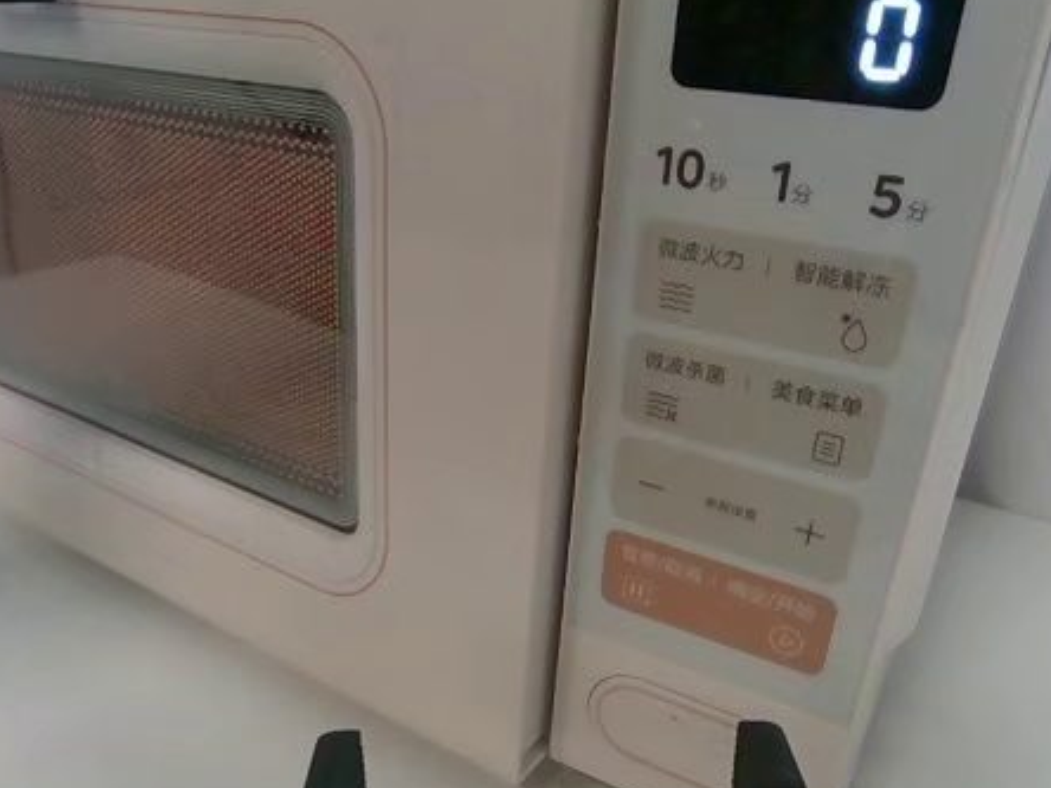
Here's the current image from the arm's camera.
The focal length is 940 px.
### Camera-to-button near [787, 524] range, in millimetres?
It's 216 millimeters away.

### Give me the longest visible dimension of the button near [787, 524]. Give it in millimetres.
58 millimeters, roughly.

